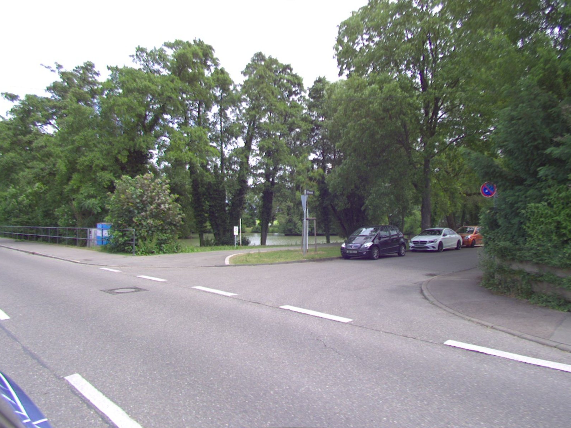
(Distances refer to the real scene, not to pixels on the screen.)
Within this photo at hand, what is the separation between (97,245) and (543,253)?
21268 millimetres

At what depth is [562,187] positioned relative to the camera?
6.35 meters

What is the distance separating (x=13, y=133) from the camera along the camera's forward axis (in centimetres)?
2775

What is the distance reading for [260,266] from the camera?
13840mm

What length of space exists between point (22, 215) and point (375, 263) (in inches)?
1463

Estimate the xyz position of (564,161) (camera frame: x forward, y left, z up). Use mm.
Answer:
(6892, -5503, 1001)

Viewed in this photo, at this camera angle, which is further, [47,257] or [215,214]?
[215,214]

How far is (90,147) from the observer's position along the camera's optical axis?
22921mm

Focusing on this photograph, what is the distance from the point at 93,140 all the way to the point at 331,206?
26.9m

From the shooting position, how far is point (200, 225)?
34.3 m

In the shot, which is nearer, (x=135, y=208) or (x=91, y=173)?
(x=135, y=208)

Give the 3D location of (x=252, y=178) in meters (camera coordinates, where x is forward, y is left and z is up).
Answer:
(36.23, 3.29, 3.53)

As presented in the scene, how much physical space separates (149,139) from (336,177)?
12862 mm

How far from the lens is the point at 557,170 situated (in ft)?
20.8

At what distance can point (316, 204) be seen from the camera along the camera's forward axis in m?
45.6

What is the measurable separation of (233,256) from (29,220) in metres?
32.3

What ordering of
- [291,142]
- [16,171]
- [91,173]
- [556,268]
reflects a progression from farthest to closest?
[291,142] > [16,171] > [91,173] > [556,268]

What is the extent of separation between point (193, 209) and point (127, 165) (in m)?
10.2

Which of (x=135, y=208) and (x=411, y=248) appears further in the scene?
(x=411, y=248)

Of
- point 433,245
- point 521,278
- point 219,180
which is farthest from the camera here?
point 219,180

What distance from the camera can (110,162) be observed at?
73.5 feet

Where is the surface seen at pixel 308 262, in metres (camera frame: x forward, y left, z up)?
(15.66, -1.02, -2.08)

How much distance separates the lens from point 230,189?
29953mm
